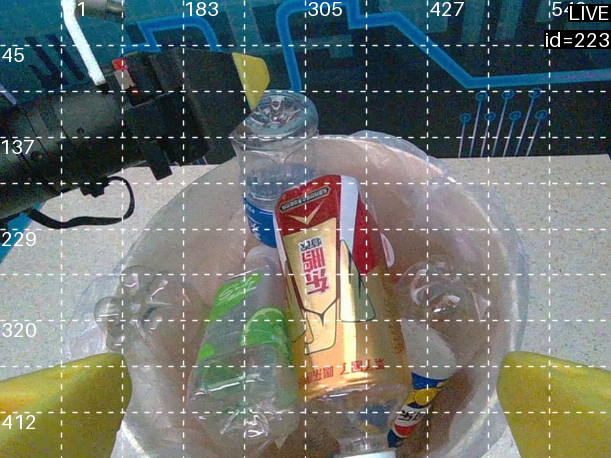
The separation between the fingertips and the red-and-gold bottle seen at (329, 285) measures 11.8 cm.
